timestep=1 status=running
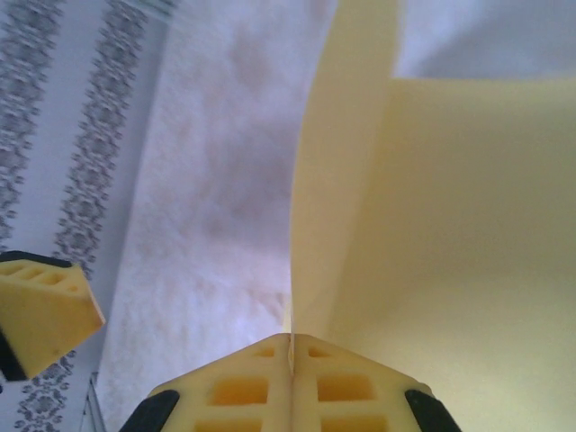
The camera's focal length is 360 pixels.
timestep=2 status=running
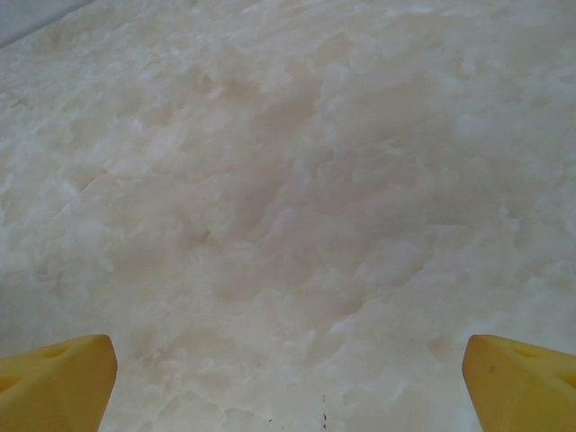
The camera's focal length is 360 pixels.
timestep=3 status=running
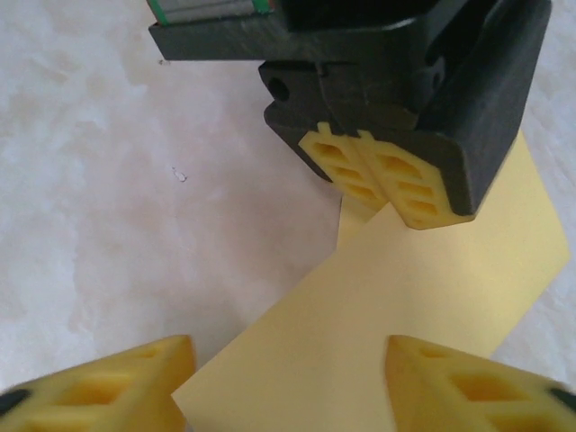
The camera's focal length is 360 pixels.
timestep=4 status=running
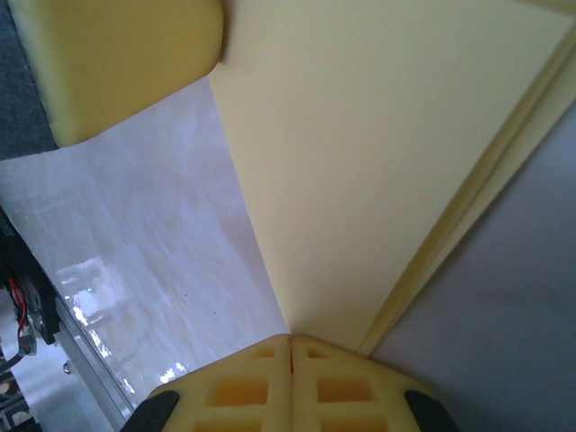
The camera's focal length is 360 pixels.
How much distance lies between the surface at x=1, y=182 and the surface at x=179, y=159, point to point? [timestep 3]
about 0.064 m
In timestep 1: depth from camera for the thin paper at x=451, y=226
about 0.138 m
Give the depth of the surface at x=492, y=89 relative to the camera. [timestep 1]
about 0.137 m
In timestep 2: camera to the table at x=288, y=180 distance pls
about 0.253 m
